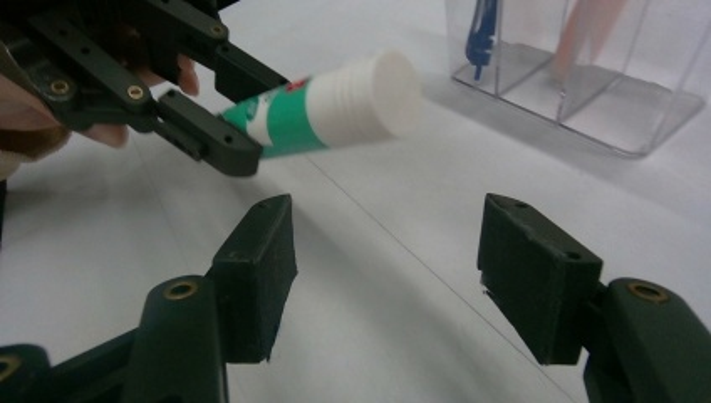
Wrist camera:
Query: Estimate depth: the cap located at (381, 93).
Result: Around 3.9 inches
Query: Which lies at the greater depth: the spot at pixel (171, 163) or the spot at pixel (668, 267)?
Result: The spot at pixel (171, 163)
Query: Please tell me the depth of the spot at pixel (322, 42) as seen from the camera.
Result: Around 13.3 inches
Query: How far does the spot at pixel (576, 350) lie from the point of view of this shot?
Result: Around 2.8 inches
